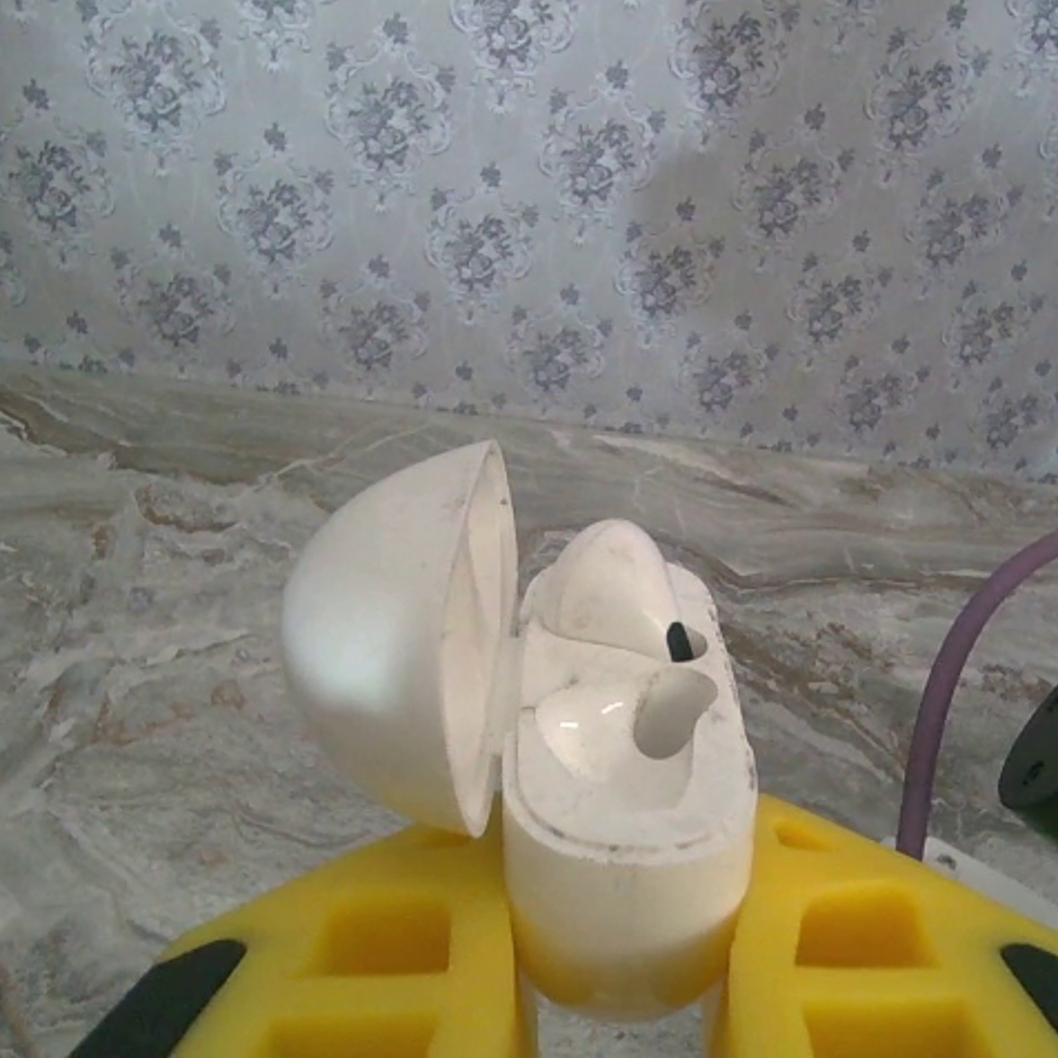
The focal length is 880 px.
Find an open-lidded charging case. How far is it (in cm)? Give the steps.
Position in the image: (587, 696)
Opposite edges: (360, 496), (734, 913)
Size in the image = √((734 - 360)² + (913 - 496)²) = 560 px
Real size ≈ 4.7 cm
Distance = focal length · real size / size in the image = 880 · 4.7 / 560 = 7.4 cm
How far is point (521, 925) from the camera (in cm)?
6.8
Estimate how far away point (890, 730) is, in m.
0.44
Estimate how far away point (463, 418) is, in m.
0.56
